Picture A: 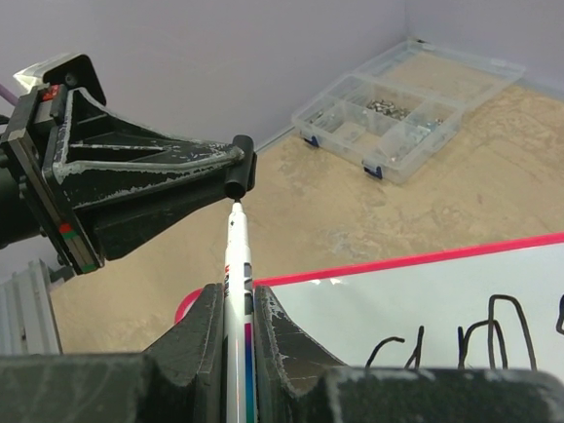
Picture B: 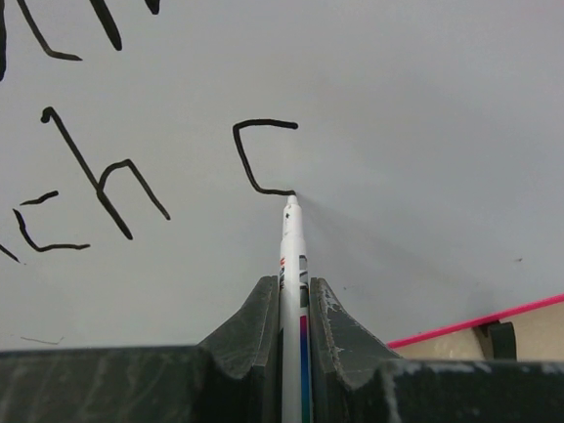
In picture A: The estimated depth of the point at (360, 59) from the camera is 0.759 m.
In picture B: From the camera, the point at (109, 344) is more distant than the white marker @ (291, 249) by 0.088 m.
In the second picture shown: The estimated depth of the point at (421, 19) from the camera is 0.148 m.
